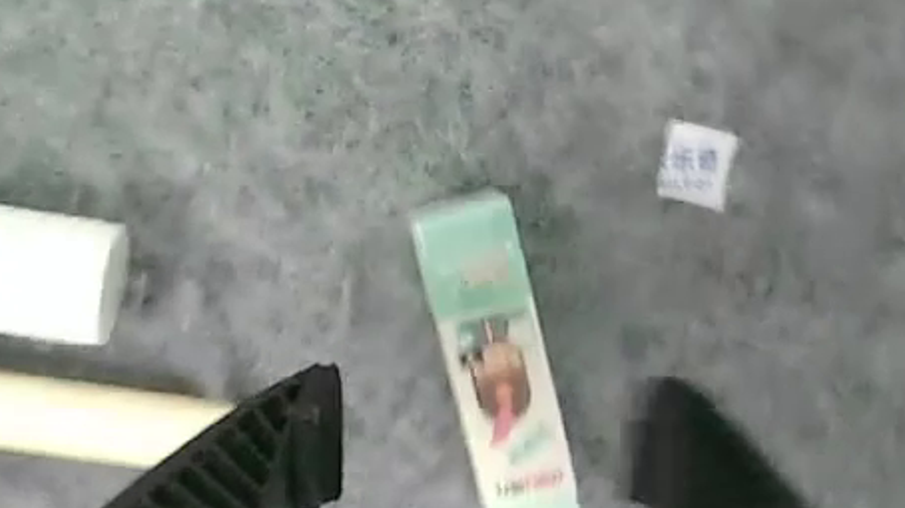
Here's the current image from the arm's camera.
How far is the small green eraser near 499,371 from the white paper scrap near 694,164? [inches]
2
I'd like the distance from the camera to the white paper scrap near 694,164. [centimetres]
17
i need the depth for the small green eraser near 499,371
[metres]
0.16
